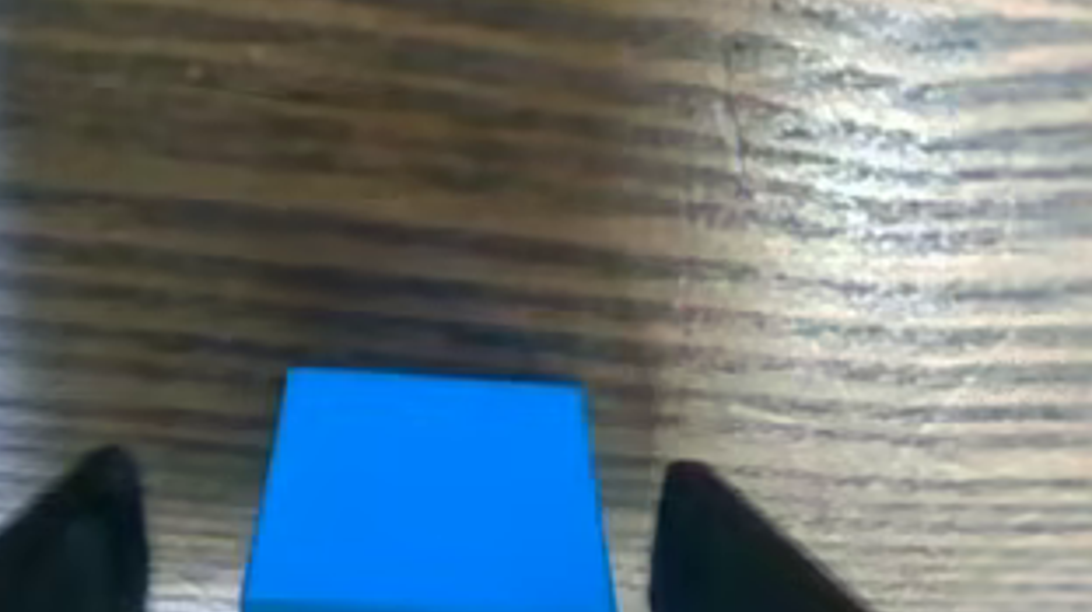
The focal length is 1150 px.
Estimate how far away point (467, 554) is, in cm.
8.0
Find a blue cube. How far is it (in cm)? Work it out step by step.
Location: (425, 582)
Endpoints: (246, 577), (607, 577)
Size in the image = 607 - 246 = 361 px
Physical size ≈ 2.5 cm
Distance from the camera = focal length · physical size / size in the image = 1150 · 2.5 / 361 = 8.0 cm
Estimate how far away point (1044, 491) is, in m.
0.10
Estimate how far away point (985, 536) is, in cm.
10.5
